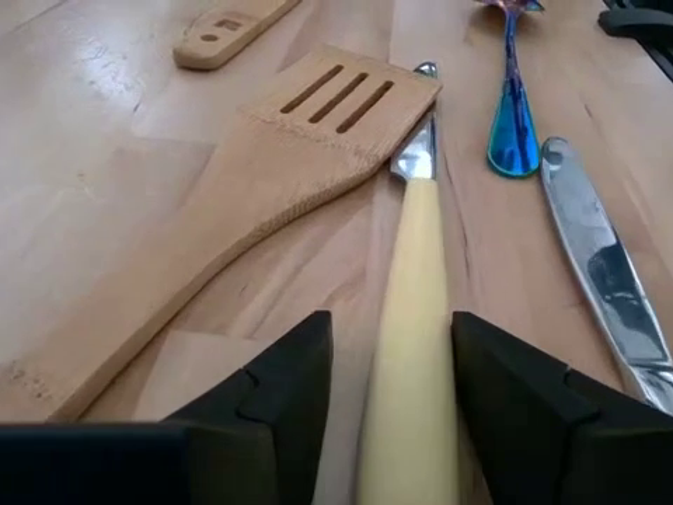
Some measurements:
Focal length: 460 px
Prompt: If the yellow-cream handle and the silver blade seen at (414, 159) were lined up directly in front of the lens without changing how far each is from it, which would be at least partly hidden, the silver blade or the yellow-cream handle?
Response: the silver blade

Prompt: If the gripper ignored the item closer to the image's top edge, which of the silver blade or the yellow-cream handle would it pick?
Response: the yellow-cream handle

Prompt: To get the silver blade sharp after focusing on the yellow-cream handle, would the focus have to move closer in?
Response: no

